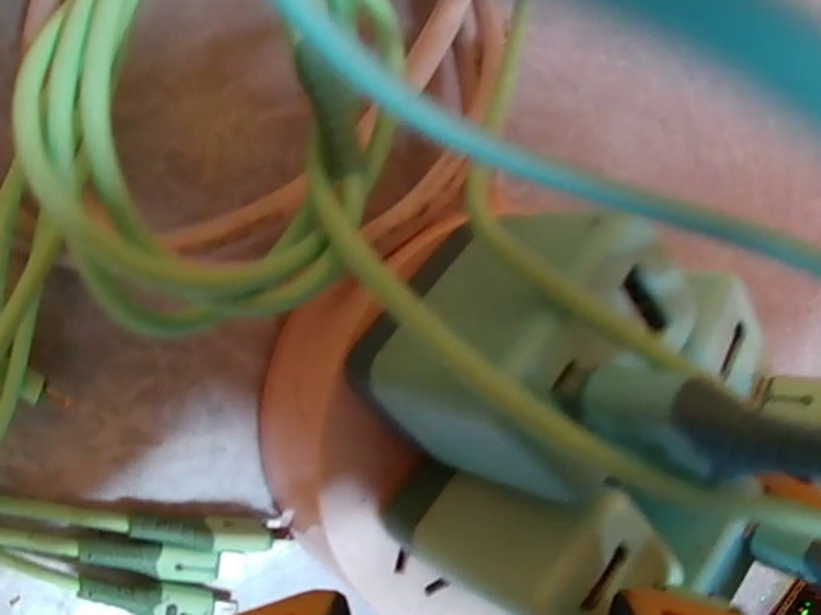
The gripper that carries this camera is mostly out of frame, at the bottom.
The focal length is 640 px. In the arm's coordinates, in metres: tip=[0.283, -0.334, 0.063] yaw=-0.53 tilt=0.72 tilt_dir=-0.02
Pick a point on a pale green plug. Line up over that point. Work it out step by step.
Pale green plug: pixel (522, 549)
Where the gripper would land: (361, 516)
Error right in the picture ≈ 0.013 m
Error up in the picture ≈ 0.003 m
Picture right, in the arm's axes = (cos(yaw), sin(yaw)) = (cos(-0.53), sin(-0.53)) = (0.863, -0.506)
Picture up, in the arm's axes = (-sin(yaw), cos(yaw)) = (0.506, 0.863)
Move = error right × picture right + error up × picture up = 0.013 × (0.863, -0.506) + 0.003 × (0.506, 0.863) = (0.013, -0.004) m
Target = tip + move = (0.283, -0.334) + (0.013, -0.004) = (0.296, -0.338) m
Distance to move = √(0.013² + (-0.004)²) = 0.014 m
Lined up before moving (within 0.02 m)? 0.014 < 0.02, so yes
